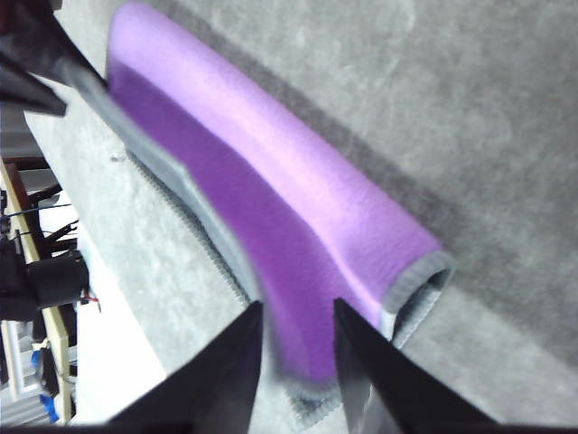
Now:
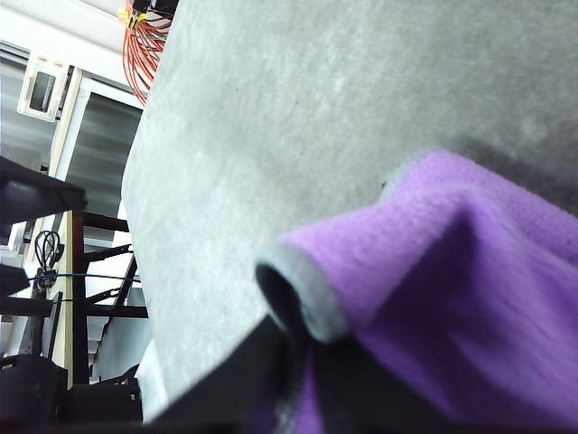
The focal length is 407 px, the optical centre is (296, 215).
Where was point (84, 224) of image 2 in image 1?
[18, 170]
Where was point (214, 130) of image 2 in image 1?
hidden
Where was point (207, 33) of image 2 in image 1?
out of view
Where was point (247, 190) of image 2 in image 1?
hidden
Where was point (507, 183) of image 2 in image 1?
[154, 16]
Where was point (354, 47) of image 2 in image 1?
out of view
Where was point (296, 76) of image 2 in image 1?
out of view
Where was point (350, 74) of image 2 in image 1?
out of view
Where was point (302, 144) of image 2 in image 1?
[105, 27]
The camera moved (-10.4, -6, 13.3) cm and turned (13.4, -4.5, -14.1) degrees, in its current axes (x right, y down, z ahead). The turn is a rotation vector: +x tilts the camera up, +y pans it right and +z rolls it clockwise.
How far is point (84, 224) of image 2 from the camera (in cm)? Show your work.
Match in image 1: (18, 170)
Lens distortion: small
Without the rotation = (18, 170) rotated by (-13.4, 4.5, 14.1) degrees = (73, 206)
Parallax in y = 206 - 224 = -18 px
Pixels from centre = 206 - 215 = -9 px
Depth = (focal length * move down - pixels from centre * move ahead) / parallax = (407 * (-6) - (-9) * 13.3) / (-18) = (-2442 - (-119.7)) / (-18) = -2322.3 / (-18) = 129.0 cm
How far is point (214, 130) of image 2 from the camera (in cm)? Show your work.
Match in image 1: hidden, so can't triangulate
Depth by eye ~ 38.4 cm
